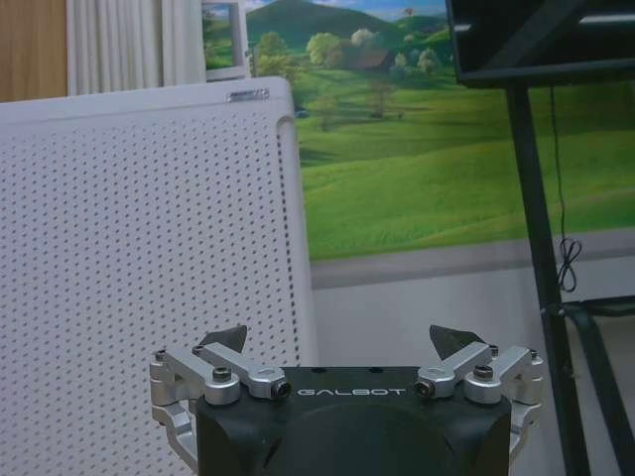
From where the picture was taken, the point at (249, 144) is about twenty-five inches away.
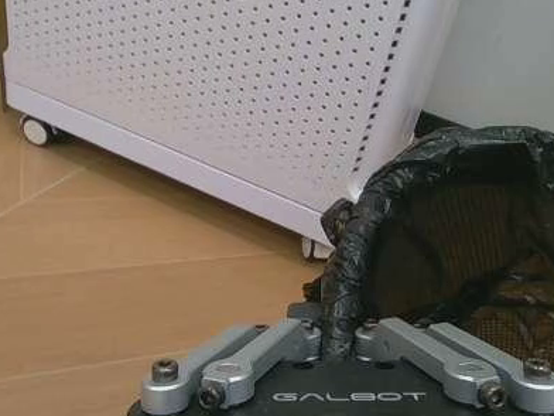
From where the picture was taken, the point at (71, 320) is about twenty-four inches away.
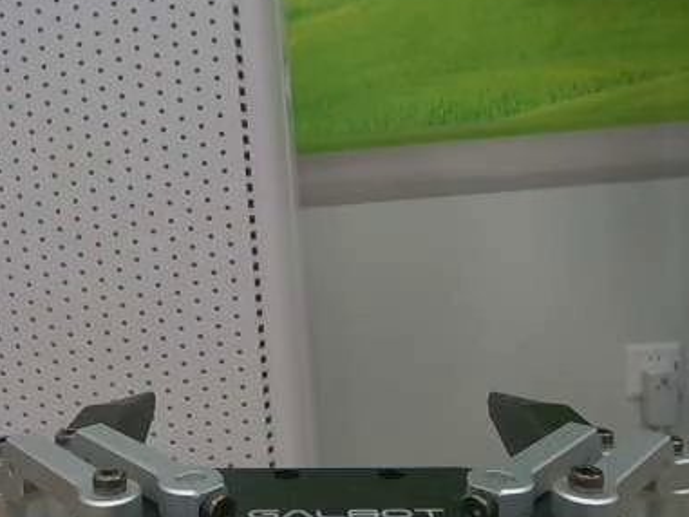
From where the picture was taken, the point at (534, 362) is about forty-six inches away.
